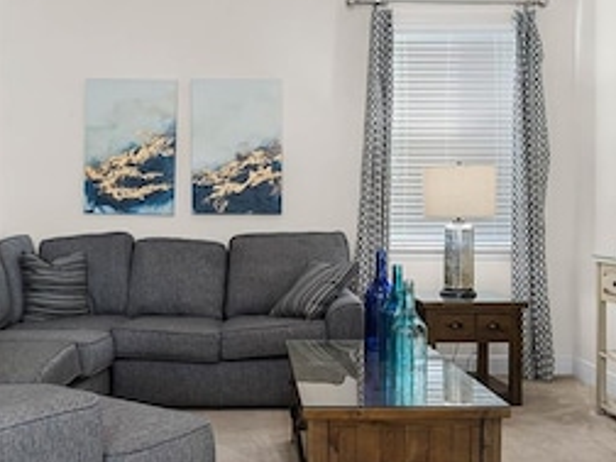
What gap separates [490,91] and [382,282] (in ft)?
7.52

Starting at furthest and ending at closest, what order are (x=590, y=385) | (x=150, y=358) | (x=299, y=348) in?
(x=590, y=385), (x=150, y=358), (x=299, y=348)

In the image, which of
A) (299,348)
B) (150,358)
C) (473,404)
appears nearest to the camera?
(473,404)

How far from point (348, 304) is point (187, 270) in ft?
3.55

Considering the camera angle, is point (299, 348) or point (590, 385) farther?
point (590, 385)

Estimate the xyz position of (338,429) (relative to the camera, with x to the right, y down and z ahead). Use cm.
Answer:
(9, 62, 220)

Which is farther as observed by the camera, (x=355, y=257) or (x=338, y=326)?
(x=355, y=257)

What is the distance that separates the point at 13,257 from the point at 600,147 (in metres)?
3.66

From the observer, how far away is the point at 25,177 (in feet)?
15.3

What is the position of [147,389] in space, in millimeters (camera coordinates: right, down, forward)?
(-876, 863, 3745)

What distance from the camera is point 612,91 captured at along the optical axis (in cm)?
438

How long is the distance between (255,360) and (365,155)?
1608mm

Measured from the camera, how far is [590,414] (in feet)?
12.5

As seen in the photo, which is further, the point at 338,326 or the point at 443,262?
the point at 443,262

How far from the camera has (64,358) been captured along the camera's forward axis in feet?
9.81

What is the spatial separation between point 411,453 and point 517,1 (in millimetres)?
3511

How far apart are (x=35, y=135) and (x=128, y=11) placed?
1040mm

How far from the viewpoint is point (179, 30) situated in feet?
15.3

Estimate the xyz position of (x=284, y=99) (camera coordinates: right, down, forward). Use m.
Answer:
(-0.17, -0.88, 4.71)

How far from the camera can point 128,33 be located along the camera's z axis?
183 inches

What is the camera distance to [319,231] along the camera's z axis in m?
4.70

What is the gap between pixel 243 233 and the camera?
4.67 m

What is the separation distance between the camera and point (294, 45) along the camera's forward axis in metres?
4.71
